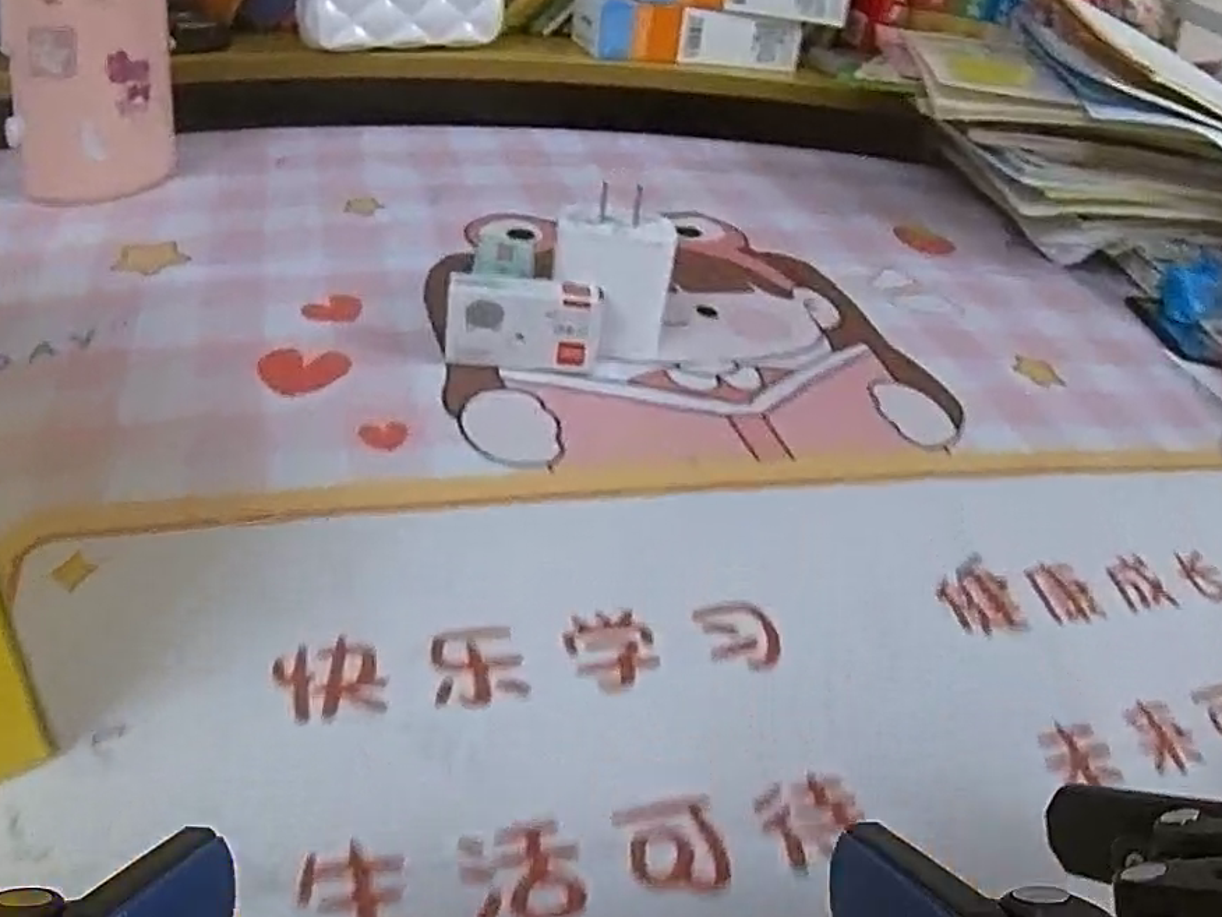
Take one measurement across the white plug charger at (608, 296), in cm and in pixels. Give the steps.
Real size: about 5.3 cm
Endpoints: (600, 354), (620, 216)
Apparent size = sqrt((620 - 600)^2 + (354 - 216)^2) = 139 px
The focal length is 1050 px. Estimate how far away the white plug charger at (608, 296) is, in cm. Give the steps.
Depth = focal length * real size / apparent size = 1050 * 5.3 / 139 = 40.0 cm
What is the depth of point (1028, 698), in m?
0.279
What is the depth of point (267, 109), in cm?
59.1
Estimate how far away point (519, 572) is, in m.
0.296
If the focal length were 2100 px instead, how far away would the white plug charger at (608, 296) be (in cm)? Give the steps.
Depth = focal length * real size / apparent size = 2100 * 5.3 / 139 = 80.1 cm
